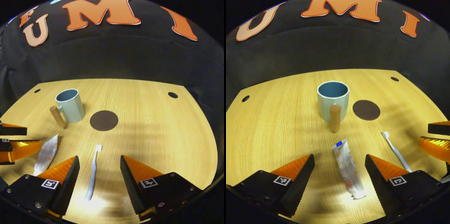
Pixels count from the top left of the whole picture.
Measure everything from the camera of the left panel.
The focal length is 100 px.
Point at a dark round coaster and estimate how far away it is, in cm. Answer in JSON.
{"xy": [104, 120], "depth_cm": 31.8}
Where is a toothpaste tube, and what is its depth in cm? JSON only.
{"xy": [46, 154], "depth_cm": 23.4}
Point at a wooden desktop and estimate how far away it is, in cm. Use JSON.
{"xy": [165, 136], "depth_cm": 23.7}
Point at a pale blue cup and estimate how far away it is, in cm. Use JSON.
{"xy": [70, 105], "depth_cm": 27.2}
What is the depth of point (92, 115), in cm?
33.8
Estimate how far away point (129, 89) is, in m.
0.44
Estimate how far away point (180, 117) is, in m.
0.28
